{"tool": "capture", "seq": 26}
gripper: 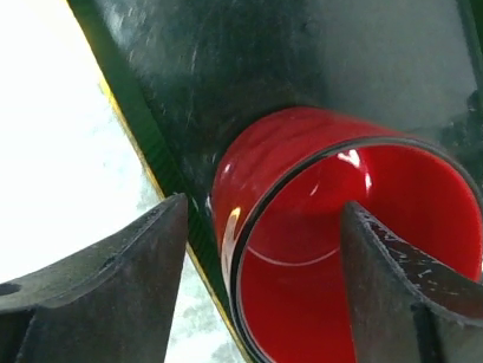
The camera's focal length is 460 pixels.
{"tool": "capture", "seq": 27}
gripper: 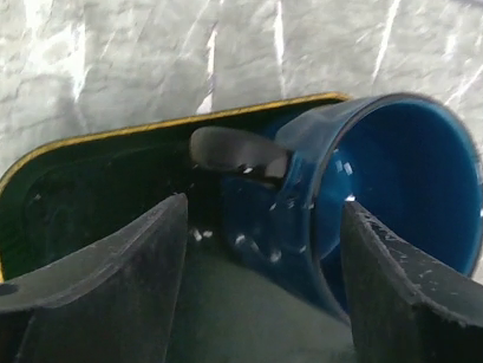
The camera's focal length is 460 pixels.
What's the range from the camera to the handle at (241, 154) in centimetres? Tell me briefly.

I'd estimate 14.7 centimetres.

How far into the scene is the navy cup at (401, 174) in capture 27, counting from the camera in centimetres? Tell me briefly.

The navy cup at (401, 174) in capture 27 sits about 20.6 centimetres away.

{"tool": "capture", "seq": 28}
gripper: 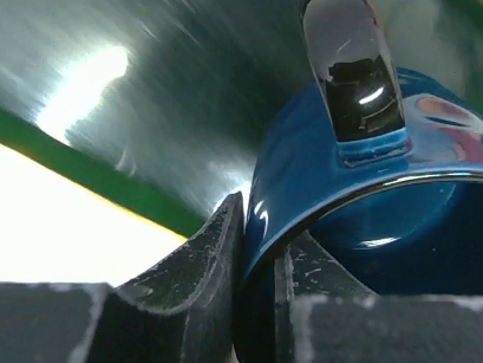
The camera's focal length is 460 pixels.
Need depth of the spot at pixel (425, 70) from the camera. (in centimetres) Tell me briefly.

Roughly 24.2 centimetres from the viewpoint.

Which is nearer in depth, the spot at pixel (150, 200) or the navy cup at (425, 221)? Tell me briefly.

Looks like the navy cup at (425, 221).

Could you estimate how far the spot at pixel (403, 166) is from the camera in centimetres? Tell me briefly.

Its depth is about 9.5 centimetres.

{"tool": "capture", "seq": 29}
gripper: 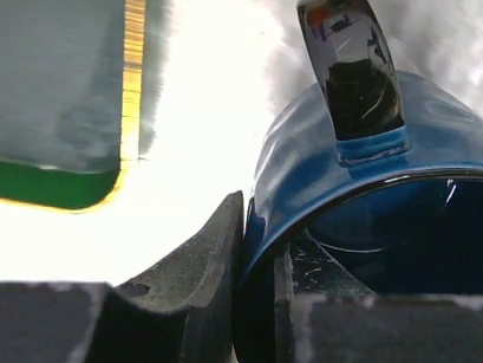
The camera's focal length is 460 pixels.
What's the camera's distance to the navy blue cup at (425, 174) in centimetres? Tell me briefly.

Its depth is about 9.1 centimetres.

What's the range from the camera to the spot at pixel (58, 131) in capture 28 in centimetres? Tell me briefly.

Maybe 21.9 centimetres.

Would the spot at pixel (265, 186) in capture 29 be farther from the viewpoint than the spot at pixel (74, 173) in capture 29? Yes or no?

no

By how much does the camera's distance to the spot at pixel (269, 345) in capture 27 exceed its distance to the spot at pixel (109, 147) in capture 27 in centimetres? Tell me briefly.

Around 4.6 centimetres, I think.

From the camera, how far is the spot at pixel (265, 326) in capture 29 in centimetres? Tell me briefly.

Its depth is about 11.3 centimetres.

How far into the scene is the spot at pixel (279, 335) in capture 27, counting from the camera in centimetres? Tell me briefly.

Approximately 24.8 centimetres.

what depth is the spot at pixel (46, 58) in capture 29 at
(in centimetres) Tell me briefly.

Its depth is about 20.4 centimetres.

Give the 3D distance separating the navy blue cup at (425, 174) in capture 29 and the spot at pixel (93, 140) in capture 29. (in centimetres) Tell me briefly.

Close to 16.8 centimetres.

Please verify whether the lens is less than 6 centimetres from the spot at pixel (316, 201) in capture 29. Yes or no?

no

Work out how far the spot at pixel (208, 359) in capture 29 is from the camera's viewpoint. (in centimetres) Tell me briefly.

I'd estimate 8.0 centimetres.

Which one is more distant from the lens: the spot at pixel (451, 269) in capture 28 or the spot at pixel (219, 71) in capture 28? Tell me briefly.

That would be the spot at pixel (219, 71) in capture 28.

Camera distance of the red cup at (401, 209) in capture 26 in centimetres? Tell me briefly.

Around 18.5 centimetres.

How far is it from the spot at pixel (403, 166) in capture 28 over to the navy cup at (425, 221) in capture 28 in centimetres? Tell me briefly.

Close to 9.8 centimetres.

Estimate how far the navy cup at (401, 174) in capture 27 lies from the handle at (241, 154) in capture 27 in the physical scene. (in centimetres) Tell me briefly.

My estimate is 9.4 centimetres.

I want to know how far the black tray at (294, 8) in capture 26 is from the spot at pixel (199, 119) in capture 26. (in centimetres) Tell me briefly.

Just about 6.6 centimetres.

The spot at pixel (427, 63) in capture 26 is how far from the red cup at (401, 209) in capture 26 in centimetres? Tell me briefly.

Close to 8.3 centimetres.

